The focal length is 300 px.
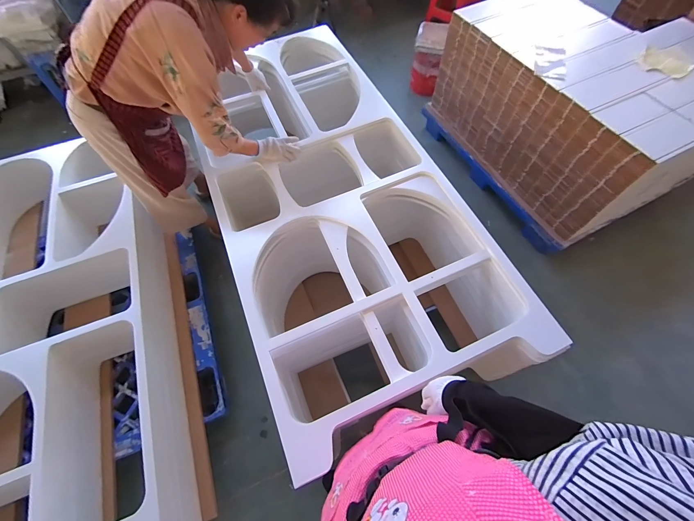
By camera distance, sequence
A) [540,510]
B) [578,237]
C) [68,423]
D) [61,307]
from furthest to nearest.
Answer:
[578,237]
[61,307]
[68,423]
[540,510]

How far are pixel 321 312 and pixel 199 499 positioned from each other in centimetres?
77.1

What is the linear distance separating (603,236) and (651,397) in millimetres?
777

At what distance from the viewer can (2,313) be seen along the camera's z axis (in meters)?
1.103

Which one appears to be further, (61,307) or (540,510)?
(61,307)

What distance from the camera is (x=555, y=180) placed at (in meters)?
1.378

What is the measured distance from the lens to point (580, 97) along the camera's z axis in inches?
58.85

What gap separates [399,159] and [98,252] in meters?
1.293

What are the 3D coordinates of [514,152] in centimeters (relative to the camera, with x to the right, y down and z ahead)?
(86.1, -55.4, 153.9)

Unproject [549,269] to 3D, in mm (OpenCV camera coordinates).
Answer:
(1030, 45, 1527)

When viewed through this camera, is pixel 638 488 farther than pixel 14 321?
No

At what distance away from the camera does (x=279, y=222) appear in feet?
3.363

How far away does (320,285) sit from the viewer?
1335mm

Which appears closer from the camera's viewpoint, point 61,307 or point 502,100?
point 61,307

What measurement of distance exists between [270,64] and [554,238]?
162.8 cm

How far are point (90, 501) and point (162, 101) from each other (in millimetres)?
1317

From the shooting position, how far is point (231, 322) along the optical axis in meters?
1.509

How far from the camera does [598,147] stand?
116.3 centimetres

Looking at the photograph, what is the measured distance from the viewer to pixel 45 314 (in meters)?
1.240

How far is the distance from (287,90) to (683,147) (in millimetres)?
1647

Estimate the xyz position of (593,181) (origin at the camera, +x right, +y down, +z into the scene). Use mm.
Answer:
(1008, -323, 1228)

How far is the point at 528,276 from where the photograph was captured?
1628 millimetres

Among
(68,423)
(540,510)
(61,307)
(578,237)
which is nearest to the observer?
(540,510)
